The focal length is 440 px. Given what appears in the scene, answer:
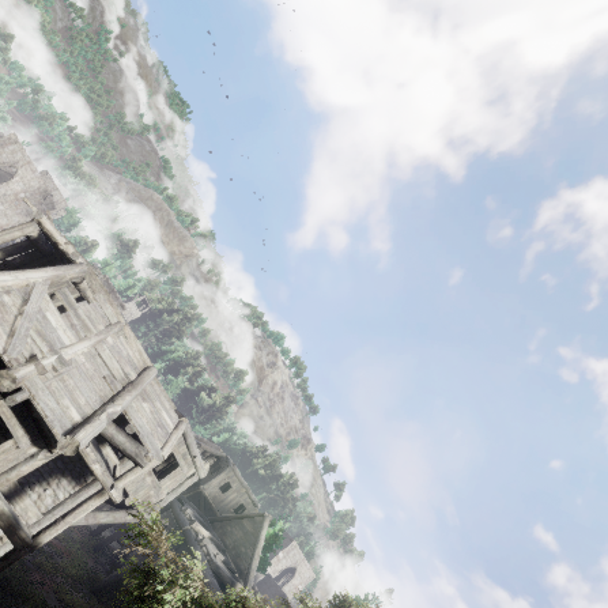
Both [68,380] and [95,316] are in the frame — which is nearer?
[68,380]

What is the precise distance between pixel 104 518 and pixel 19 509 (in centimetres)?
279

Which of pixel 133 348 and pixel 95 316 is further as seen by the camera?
pixel 133 348

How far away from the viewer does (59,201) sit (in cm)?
7314

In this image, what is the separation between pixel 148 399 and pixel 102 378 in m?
2.41

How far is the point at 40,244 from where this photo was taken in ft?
57.9

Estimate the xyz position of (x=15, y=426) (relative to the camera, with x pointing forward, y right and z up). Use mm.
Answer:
(11092, -7475, -3201)

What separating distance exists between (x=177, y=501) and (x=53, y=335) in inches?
734

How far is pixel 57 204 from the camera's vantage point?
72979 millimetres

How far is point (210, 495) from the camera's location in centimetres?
3440

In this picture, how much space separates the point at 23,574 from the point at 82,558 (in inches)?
287

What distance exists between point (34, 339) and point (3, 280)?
5.79ft

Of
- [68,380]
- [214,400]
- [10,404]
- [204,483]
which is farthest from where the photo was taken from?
[214,400]

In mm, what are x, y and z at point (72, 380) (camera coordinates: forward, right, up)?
(12590, -6773, -2270)

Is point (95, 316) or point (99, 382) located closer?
point (99, 382)

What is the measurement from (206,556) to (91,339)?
42.8 ft

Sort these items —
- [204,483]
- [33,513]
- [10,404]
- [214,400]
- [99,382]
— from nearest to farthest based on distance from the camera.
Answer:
[10,404], [99,382], [33,513], [204,483], [214,400]

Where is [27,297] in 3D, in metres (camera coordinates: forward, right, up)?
(12.67, -8.01, 0.13)

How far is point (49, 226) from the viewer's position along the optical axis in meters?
16.3

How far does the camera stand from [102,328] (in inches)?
605

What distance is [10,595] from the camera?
15.9 metres

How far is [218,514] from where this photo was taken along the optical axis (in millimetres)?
34374

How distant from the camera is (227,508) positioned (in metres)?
34.9
